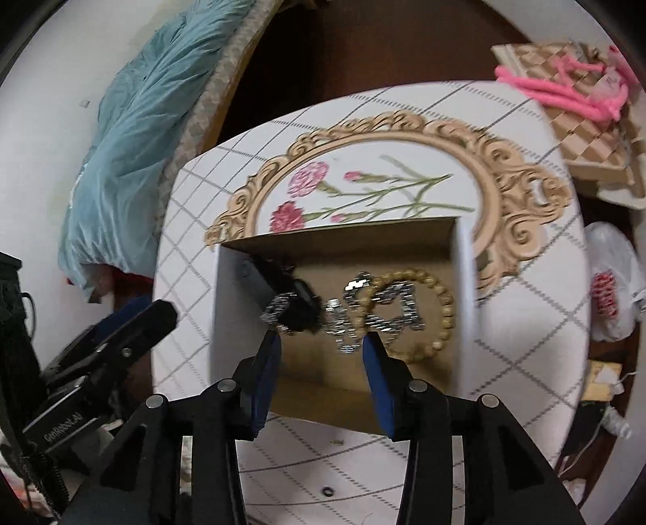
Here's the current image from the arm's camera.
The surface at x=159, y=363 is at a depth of 13.4 inches.
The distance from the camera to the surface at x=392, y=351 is 7.2 inches.
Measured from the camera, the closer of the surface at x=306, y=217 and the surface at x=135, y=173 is the surface at x=306, y=217.
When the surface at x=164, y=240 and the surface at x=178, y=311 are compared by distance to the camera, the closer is the surface at x=178, y=311.
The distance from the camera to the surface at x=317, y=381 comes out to 8.3 inches.
